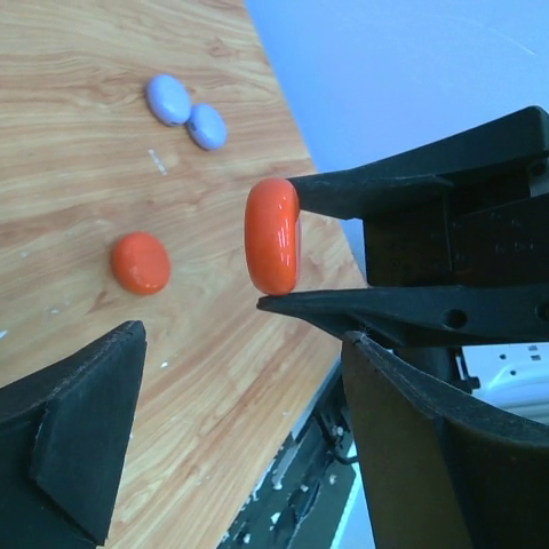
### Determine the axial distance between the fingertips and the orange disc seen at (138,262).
13.7 centimetres.

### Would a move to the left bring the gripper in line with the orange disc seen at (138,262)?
Yes.

